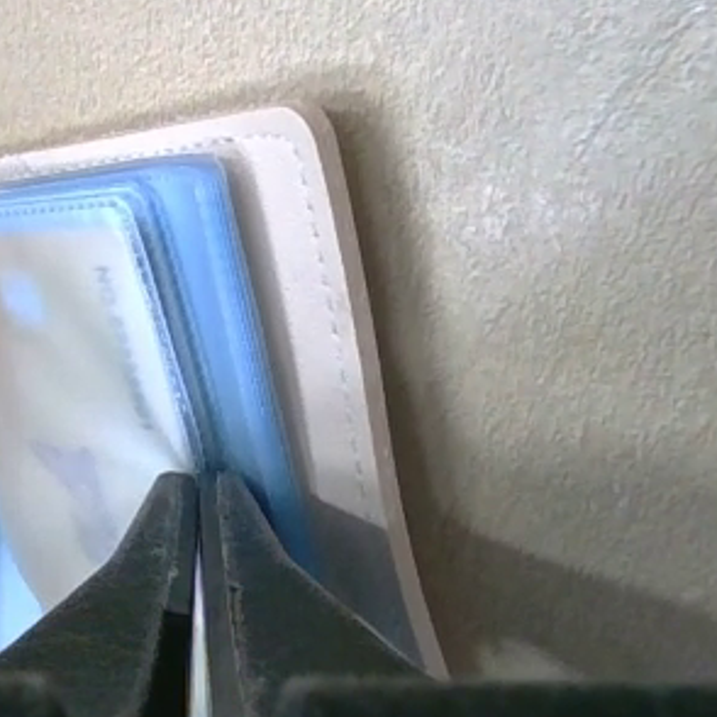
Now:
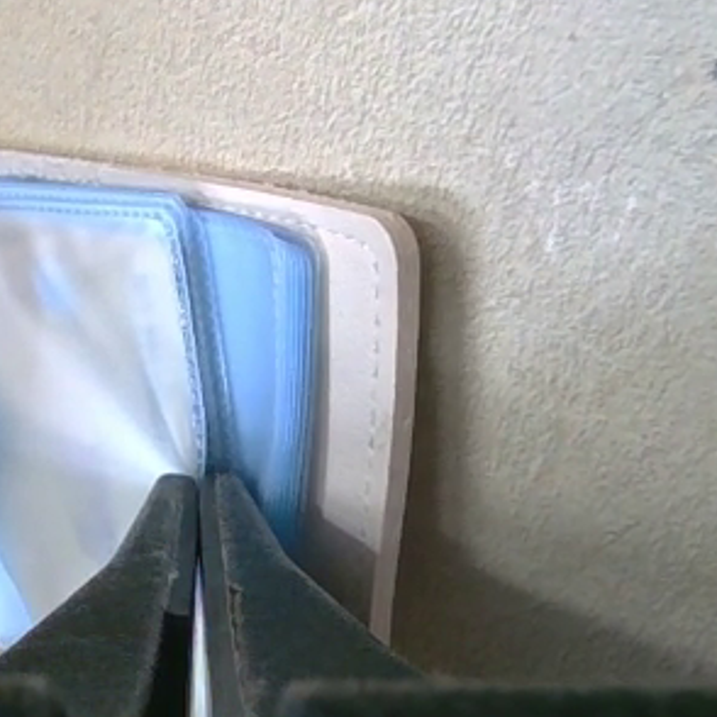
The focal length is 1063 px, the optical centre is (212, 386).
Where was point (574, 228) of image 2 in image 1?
[408, 33]
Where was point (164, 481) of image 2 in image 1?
moved
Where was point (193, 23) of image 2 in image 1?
out of view
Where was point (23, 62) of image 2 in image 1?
out of view
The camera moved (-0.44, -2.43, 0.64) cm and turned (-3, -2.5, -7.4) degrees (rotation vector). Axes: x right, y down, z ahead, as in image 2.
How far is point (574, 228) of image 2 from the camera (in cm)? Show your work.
In image 1: (408, 33)
Lens distortion: small
Corrected for the turn = (408, 33) rotated by (3, 2.5, 7.4) degrees = (509, -1)
Disparity in y = -1 - 228 = -229 px
Pixels from centre = -1 - 386 = -387 px
Depth = (focal length * move down - pixels from centre * move ahead) / disparity = (1063 * (-2.43) - (-387) * 0.64) / (-229) = (-2583.09 - (-247.68)) / (-229) = -2335.41 / (-229) = 10.2 cm
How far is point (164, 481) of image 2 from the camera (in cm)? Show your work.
In image 1: it moved, so can't triangulate
Depth by eye: about 13.9 cm
